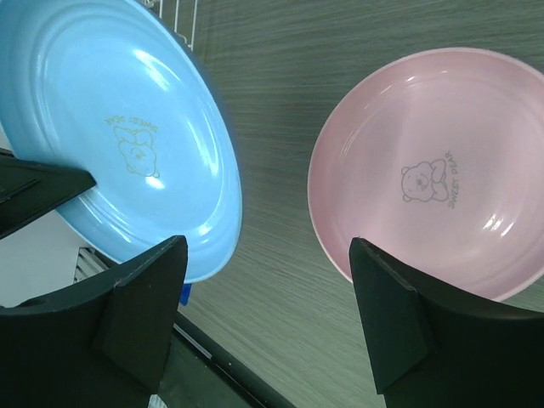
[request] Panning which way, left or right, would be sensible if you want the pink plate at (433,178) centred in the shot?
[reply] Right.
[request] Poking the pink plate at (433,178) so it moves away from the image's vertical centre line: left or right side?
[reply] Left.
